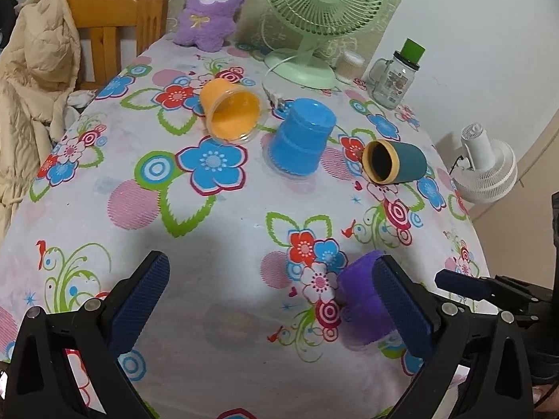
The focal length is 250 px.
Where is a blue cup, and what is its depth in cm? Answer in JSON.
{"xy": [298, 144], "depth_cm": 26.8}
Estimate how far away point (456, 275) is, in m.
0.160
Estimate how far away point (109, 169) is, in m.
0.236
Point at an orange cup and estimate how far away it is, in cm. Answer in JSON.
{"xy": [234, 110], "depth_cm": 34.3}
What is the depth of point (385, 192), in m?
0.337
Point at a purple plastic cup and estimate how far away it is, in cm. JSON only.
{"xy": [364, 313], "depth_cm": 17.2}
